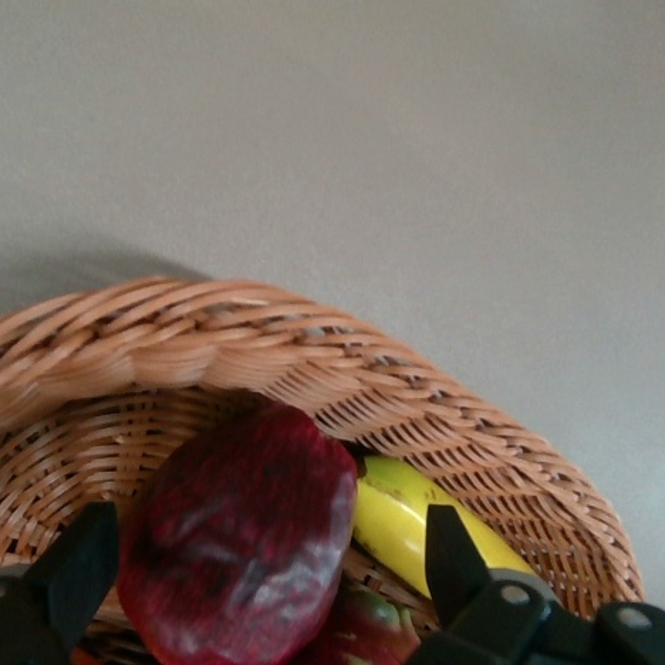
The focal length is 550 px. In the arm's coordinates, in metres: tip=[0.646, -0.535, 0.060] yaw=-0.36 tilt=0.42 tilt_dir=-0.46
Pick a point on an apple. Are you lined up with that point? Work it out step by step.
Apple: at (238, 546)
Going straight down, the gripper lands at: (271, 538)
Error right in the picture ≈ -0.012 m
Error up in the picture ≈ 0.003 m
Picture right, in the arm's axes = (cos(yaw), sin(yaw)) = (cos(-0.36), sin(-0.36)) = (0.936, -0.352)
Picture up, in the arm's axes = (-sin(yaw), cos(yaw)) = (0.352, 0.936)
Move = error right · picture right + error up · picture up = -0.012 · (0.936, -0.352) + 0.003 · (0.352, 0.936) = (-0.010, 0.007) m
Target = tip + move = (0.646, -0.535) + (-0.010, 0.007) = (0.636, -0.528) m
Length of the move = √((-0.010)² + 0.007²) = 0.012 m
Lined up (within 0.02 m)? 0.012 < 0.02, so yes
